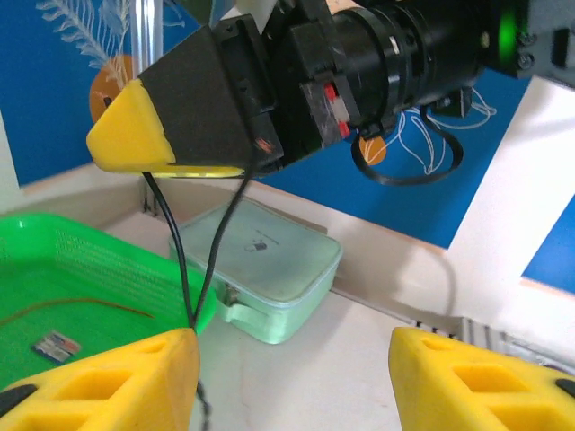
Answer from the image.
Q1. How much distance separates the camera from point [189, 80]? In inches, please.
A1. Approximately 5.3 in.

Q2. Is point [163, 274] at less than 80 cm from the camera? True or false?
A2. True.

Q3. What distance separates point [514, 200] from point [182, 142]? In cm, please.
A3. Approximately 57.8 cm.

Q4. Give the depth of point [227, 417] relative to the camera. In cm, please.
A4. Approximately 43.7 cm.

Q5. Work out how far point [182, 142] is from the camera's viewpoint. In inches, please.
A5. Approximately 5.4 in.

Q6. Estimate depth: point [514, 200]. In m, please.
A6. Approximately 0.555 m.

